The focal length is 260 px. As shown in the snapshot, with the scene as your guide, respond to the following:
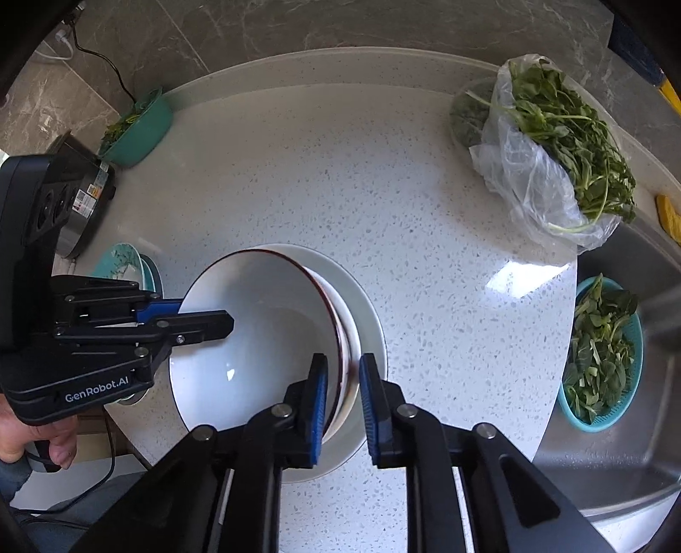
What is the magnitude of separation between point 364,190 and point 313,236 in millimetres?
61

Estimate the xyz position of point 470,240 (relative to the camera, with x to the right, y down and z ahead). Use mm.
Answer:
(105, -42, 187)

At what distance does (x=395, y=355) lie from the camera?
180 mm

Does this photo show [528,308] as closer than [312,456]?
No

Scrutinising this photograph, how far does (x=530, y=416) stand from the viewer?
0.469ft

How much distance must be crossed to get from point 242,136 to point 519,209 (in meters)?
0.325

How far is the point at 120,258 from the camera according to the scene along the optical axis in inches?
9.48

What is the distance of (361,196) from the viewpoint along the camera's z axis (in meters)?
0.217

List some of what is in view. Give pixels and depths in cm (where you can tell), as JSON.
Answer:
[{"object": "steel sink", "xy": [617, 468]}, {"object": "larger white plate", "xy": [362, 306], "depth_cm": 13.8}, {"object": "teal floral plate", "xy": [123, 261], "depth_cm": 24.2}, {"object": "teal basket", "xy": [137, 127]}, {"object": "dark pot", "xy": [84, 205]}]

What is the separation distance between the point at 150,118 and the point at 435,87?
0.471 meters

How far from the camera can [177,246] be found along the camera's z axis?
0.256 meters

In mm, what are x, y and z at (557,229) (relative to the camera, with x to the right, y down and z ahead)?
(166, -49, 142)

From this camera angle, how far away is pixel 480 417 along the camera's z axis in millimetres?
154

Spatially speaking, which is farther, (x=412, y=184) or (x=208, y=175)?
(x=208, y=175)

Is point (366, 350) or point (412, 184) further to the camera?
point (412, 184)

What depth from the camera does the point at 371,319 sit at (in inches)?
5.36

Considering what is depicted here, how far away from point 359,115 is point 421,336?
0.805ft

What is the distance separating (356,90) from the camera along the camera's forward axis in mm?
262
